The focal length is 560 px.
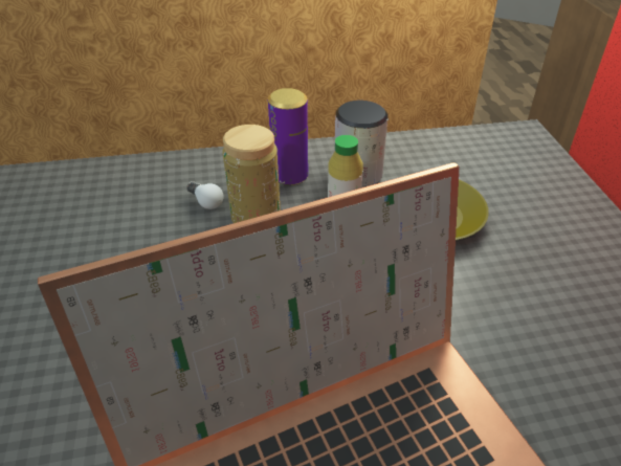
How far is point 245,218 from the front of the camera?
734mm

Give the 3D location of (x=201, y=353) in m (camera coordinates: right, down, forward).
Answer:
(-0.089, 0.099, 0.470)

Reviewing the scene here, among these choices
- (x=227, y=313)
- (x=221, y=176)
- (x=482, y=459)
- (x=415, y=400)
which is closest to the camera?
(x=227, y=313)

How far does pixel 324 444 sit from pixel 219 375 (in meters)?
0.12

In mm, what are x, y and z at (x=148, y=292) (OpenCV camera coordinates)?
(-119, 44, 425)

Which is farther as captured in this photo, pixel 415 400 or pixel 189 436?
pixel 415 400

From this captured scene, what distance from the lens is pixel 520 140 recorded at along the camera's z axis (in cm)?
92.4

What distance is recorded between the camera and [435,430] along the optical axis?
52.0cm

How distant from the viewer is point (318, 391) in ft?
1.80

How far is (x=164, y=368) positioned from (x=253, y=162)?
29.4 cm

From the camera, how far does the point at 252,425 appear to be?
532 mm

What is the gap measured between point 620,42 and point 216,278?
0.81 metres

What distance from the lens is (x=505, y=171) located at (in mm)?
857

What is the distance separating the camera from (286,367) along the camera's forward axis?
51.6 centimetres

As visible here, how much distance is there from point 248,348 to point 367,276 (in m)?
0.12

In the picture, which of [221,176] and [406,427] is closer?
[406,427]

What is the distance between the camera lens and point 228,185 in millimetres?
717
